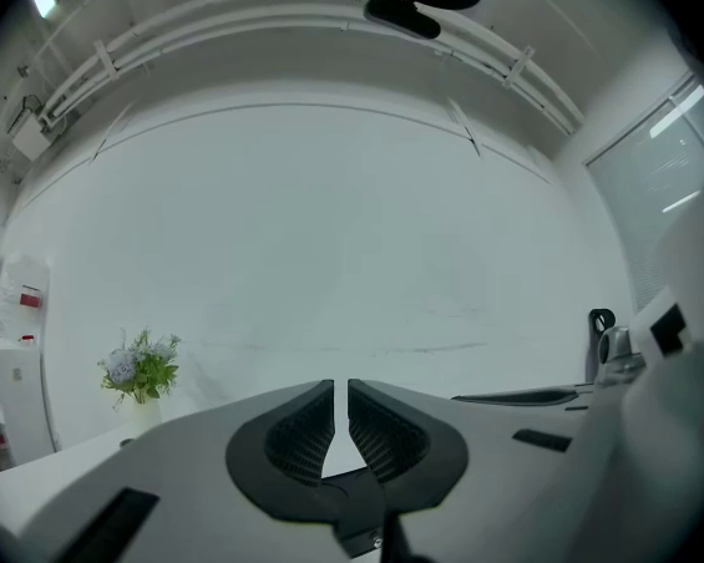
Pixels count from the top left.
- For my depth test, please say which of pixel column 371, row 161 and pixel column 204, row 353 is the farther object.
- Pixel column 371, row 161
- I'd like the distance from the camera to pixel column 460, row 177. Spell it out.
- Twenty-eight inches
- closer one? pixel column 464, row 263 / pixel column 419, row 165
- Pixel column 464, row 263
